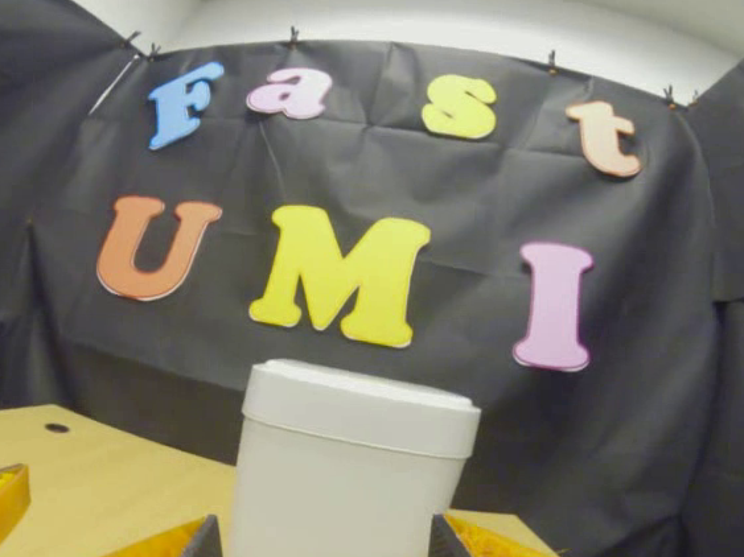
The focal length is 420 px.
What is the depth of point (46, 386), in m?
0.926
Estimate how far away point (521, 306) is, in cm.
81.5
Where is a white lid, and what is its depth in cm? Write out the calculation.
Position in the image: (320, 400)
Edges: (249, 386), (475, 431)
Size in pixels = sqrt((475 - 249)^2 + (431 - 386)^2) = 230 px
Physical size ≈ 18.1 cm
Distance = focal length * physical size / size in pixels = 420 * 18.1 / 230 = 33.1 cm
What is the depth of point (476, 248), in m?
0.855
